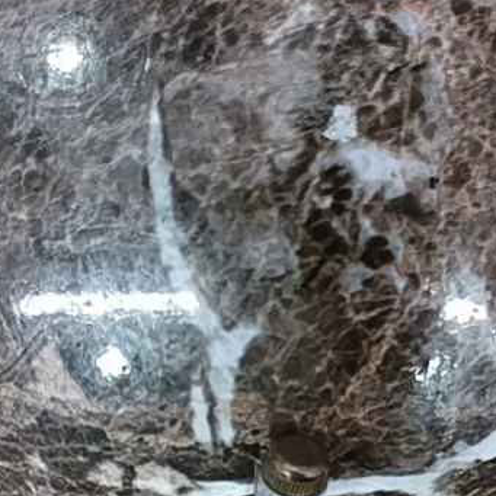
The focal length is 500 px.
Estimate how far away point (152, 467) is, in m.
0.11
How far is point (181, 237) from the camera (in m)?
0.09
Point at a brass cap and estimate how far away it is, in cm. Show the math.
Position in the image: (294, 470)
Opposite edges: (262, 466), (328, 466)
Size in pixels = 328 - 262 = 66 px
Physical size ~ 1.3 cm
Distance = focal length * physical size / size in pixels = 500 * 1.3 / 66 = 9.8 cm
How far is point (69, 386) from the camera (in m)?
0.10
